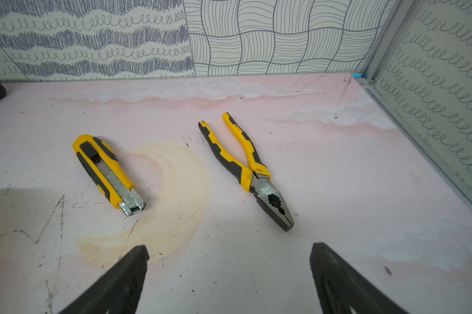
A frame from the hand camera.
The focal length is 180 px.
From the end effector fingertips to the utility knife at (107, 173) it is 7 inches.
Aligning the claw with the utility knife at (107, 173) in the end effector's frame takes 6 inches left and 1 inch down.
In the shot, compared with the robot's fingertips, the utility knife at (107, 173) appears higher.
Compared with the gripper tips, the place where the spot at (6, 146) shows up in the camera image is higher.
